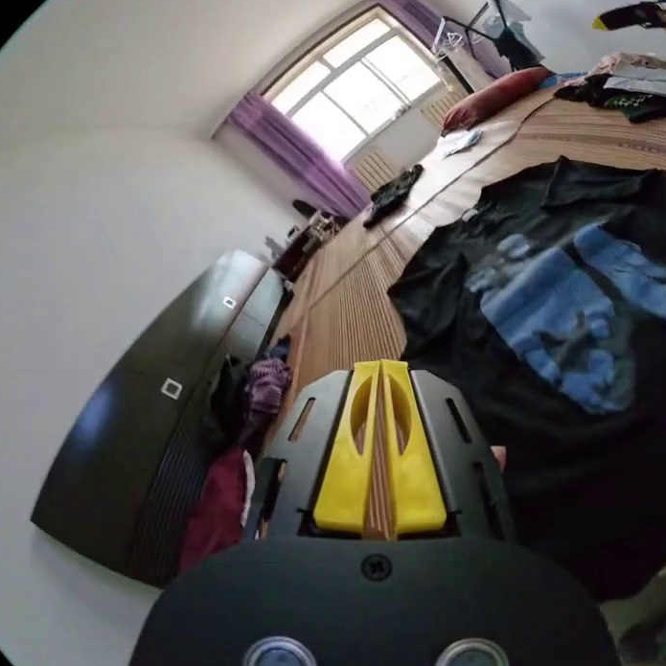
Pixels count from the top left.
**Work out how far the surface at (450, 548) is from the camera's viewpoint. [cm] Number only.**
4.2

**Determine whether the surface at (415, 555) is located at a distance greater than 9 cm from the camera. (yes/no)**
No.

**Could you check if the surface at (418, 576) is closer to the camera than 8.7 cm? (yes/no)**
Yes.

